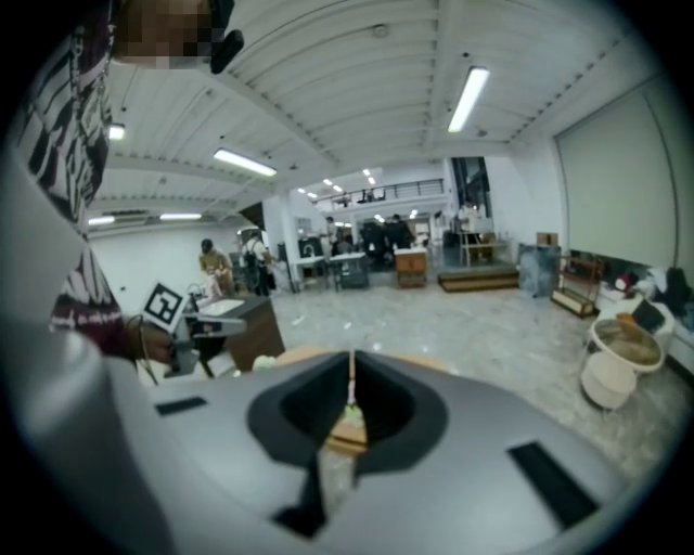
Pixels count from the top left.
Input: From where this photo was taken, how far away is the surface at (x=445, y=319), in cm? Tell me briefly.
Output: The camera is separated from the surface at (x=445, y=319) by 184.7 cm.
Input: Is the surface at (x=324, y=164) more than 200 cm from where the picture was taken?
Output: yes
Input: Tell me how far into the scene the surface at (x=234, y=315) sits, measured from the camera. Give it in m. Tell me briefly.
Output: The estimated depth of the surface at (x=234, y=315) from the camera is 0.899 m.
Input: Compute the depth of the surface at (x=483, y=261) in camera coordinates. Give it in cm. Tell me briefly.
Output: The surface at (x=483, y=261) lies at roughly 325.5 cm from the camera.
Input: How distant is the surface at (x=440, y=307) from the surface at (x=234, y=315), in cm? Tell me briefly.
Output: The straight-line distance between the surface at (x=234, y=315) and the surface at (x=440, y=307) is 241.8 cm.
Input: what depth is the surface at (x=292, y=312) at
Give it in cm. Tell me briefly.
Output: Along the camera's viewing axis, the surface at (x=292, y=312) is 275.5 cm out.
